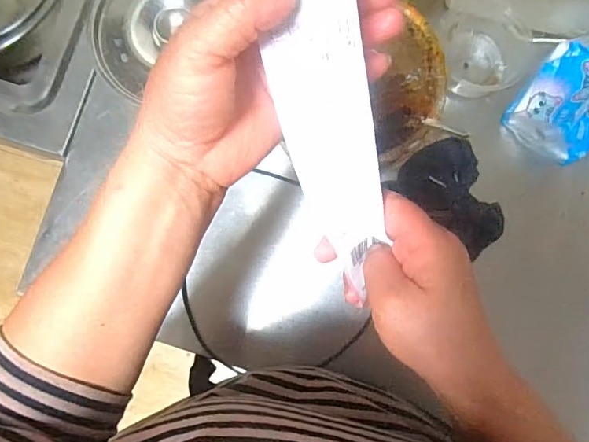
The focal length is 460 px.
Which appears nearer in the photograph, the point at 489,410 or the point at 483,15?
the point at 489,410

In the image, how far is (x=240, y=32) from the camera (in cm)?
20.1

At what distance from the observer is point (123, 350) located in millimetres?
270

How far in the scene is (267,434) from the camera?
8.67 inches

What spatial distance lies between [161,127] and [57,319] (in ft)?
0.398

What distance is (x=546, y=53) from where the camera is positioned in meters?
0.556

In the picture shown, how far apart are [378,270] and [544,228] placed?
42.0 cm

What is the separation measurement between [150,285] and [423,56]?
345mm

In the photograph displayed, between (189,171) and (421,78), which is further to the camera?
(421,78)

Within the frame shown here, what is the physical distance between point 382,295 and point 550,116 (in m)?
0.393

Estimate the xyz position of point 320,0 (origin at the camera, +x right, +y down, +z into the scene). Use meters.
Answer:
(0.011, -0.094, 0.205)

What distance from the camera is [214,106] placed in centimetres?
22.1

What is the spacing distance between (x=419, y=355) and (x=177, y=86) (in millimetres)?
175

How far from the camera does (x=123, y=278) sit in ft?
0.820

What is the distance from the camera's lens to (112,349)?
0.264 metres

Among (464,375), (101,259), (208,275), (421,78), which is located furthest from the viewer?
(208,275)

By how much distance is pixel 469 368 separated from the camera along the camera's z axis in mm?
225

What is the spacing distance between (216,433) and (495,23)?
20.39 inches

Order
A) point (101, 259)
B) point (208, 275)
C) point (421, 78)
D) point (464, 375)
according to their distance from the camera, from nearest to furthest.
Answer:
point (464, 375), point (101, 259), point (421, 78), point (208, 275)

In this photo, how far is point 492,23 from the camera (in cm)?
52.9

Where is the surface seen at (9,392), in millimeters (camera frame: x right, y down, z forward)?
(-156, 94, 248)

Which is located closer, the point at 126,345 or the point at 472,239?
the point at 126,345

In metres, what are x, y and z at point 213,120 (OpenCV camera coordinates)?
(-0.039, -0.048, 0.226)
